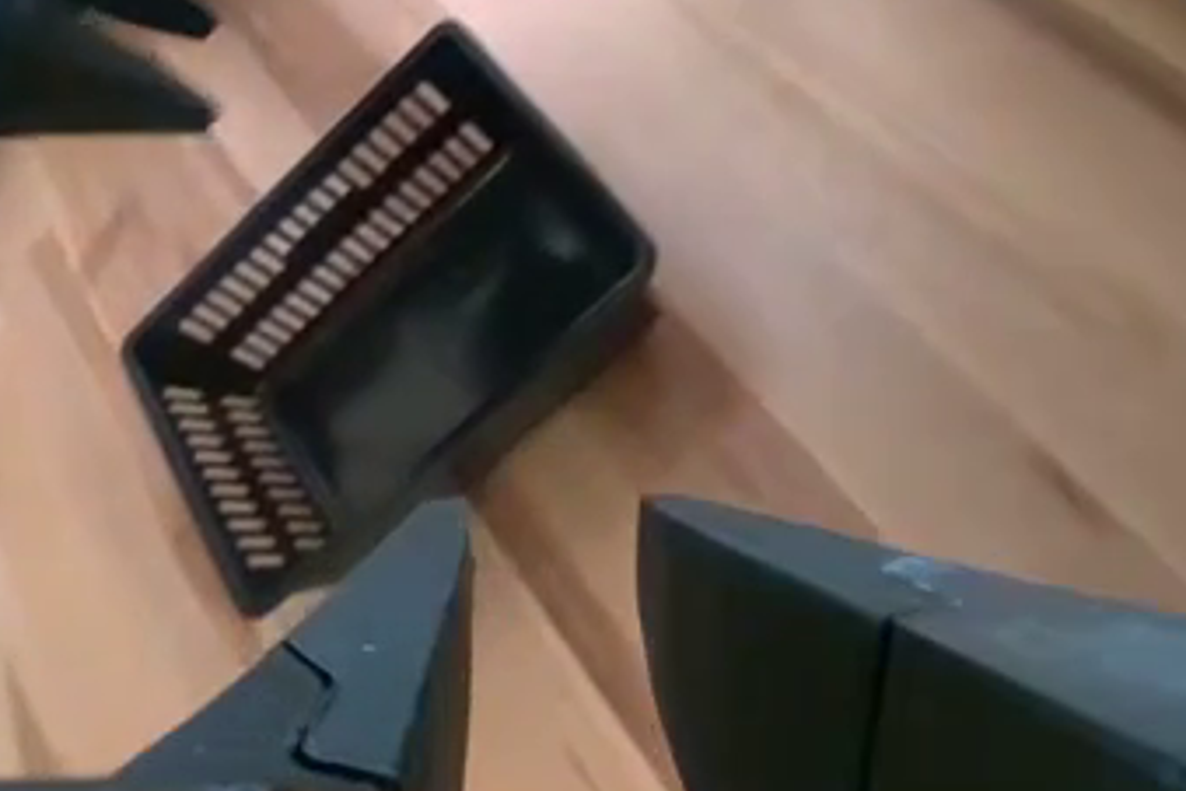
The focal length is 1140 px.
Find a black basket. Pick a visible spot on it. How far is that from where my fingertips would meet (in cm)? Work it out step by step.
Where the fingertips would meet: at (556, 544), depth ~ 10.9 cm
Black basket: at (411, 306), depth ~ 38.1 cm
Ahead = object depth - fingertip depth = 38.1 - 10.9 = 27.2 cm
Right of the fingertips ~ -2.2 cm
Down from the fingertips ~ -3.3 cm
Total distance = sqrt(ahead**2 + right**2 + down**2) = sqrt(27.2**2 + (-2.2)**2 + (-3.3)**2) = 27.5 cm
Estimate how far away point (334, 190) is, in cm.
36.8
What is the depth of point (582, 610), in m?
0.33
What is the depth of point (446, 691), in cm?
8.3
